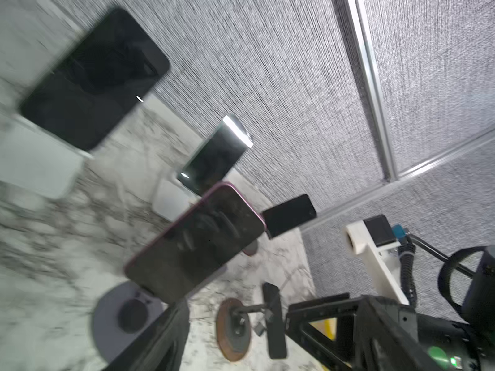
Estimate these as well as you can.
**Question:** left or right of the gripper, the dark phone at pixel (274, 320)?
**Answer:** Right

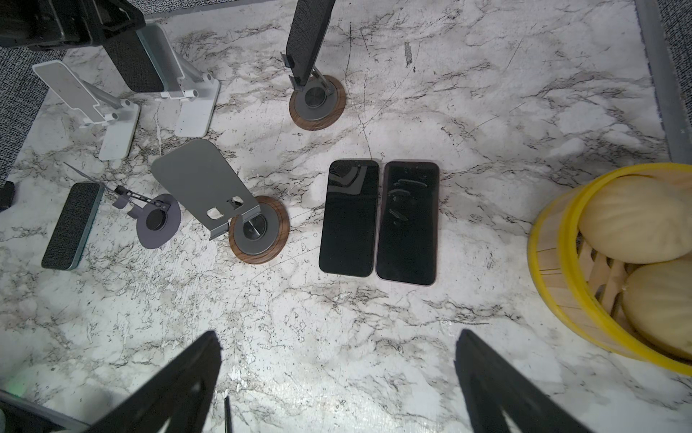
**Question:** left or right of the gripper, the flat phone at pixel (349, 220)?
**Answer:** Right

